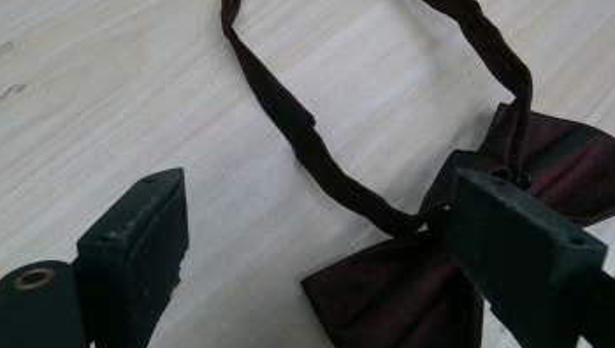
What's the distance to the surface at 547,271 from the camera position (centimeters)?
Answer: 7
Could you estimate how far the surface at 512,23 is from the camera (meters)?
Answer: 0.19
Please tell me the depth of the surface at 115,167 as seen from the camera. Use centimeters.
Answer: 15
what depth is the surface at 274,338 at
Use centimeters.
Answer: 13
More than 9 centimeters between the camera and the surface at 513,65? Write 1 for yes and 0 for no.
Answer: 1
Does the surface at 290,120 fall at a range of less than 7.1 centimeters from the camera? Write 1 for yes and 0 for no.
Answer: 0
